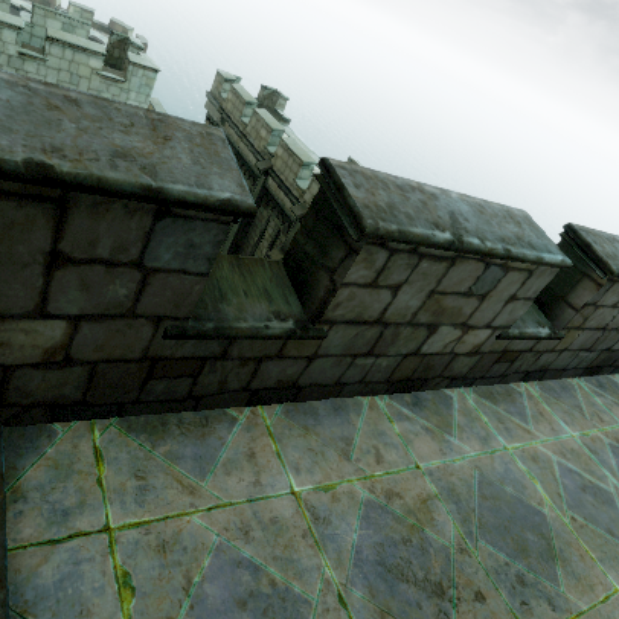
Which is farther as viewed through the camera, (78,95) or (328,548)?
(328,548)

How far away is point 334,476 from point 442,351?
5.18 ft

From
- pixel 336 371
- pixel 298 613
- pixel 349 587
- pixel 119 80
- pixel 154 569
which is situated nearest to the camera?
pixel 154 569

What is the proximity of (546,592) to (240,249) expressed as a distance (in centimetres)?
1977

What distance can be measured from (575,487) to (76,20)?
22822mm

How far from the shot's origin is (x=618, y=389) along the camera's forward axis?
275 inches

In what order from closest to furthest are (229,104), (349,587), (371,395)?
(349,587) → (371,395) → (229,104)

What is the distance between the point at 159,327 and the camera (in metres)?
2.63

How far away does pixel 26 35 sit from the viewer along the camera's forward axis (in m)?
18.2

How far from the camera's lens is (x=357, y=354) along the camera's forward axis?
3.79m

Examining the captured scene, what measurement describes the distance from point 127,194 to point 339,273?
1.49 m

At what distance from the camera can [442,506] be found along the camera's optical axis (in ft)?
12.3

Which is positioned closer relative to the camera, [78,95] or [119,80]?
[78,95]

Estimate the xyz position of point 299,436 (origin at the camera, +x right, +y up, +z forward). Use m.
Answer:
(-0.09, -0.91, 3.61)

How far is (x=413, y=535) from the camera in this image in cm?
342

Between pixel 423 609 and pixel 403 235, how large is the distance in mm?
2198

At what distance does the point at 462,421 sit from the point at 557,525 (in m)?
1.03

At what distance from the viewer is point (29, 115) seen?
1878 millimetres

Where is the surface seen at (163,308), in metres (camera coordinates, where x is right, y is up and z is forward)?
(-0.79, 0.01, 2.55)

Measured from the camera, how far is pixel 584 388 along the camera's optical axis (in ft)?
21.5

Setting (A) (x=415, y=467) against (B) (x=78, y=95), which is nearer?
(B) (x=78, y=95)

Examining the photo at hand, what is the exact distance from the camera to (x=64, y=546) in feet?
7.69

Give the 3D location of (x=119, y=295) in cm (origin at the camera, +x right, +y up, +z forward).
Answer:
(-95, 8, 235)
